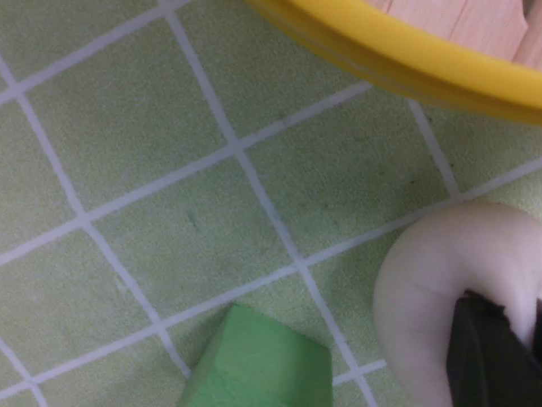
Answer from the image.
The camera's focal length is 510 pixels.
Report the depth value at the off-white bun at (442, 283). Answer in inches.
4.5 in

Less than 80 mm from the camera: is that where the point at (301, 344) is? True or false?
False

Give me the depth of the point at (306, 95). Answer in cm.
13.7 cm

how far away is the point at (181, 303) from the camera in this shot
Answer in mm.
155 mm

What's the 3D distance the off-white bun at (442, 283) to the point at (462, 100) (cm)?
5.2 cm

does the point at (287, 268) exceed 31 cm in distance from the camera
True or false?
False

